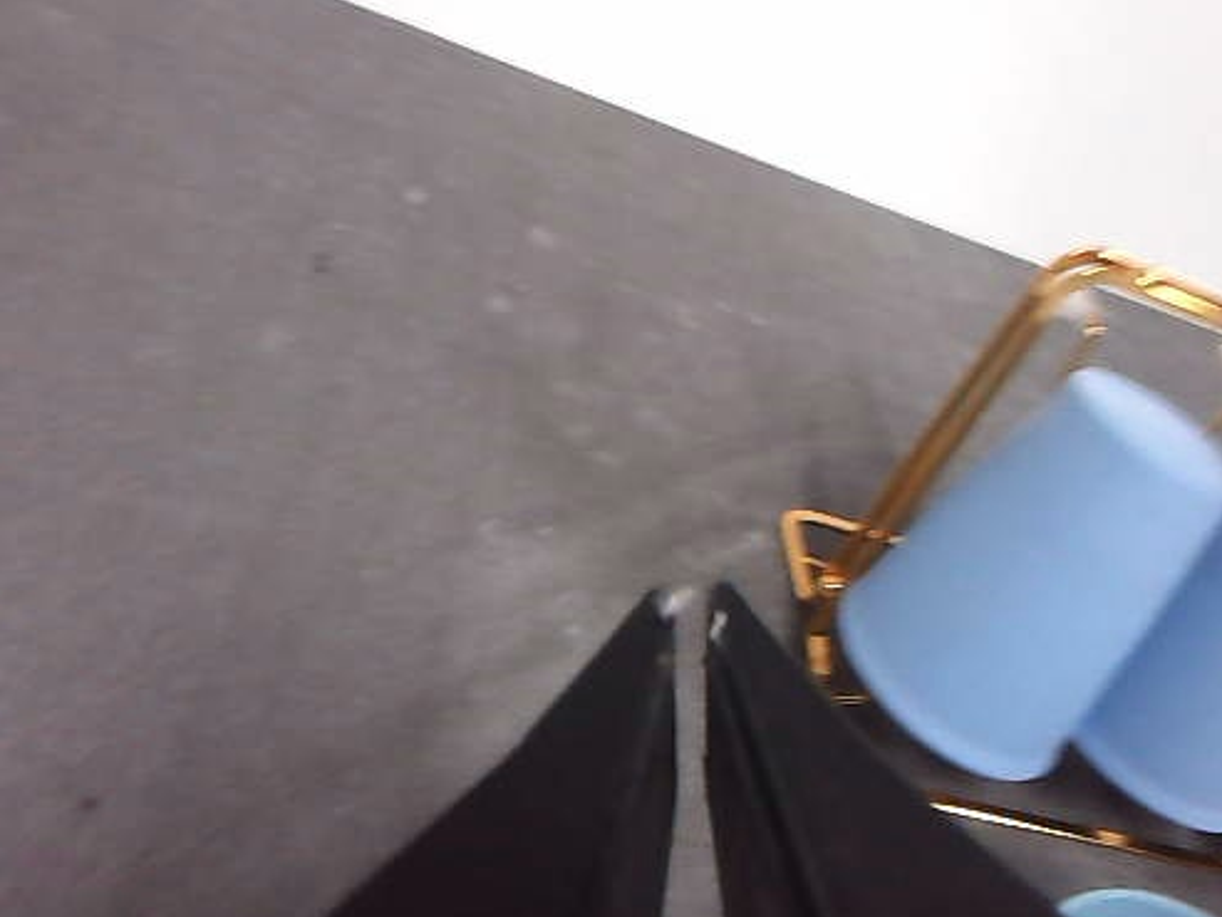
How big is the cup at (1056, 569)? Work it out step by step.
True size ~ 13.0 cm
Opposite edges: (903, 723), (1199, 427)
Size in pixels = sqrt((1199 - 903)**2 + (723 - 427)**2) = 419 px
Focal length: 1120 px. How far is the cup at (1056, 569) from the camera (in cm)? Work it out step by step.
Depth = focal length * true size / size in pixels = 1120 * 13.0 / 419 = 34.7 cm
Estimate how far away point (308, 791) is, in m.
0.300
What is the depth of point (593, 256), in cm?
58.6
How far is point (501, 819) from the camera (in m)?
0.079
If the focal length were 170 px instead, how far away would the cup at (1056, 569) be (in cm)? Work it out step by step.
Depth = focal length * true size / size in pixels = 170 * 13.0 / 419 = 5.3 cm
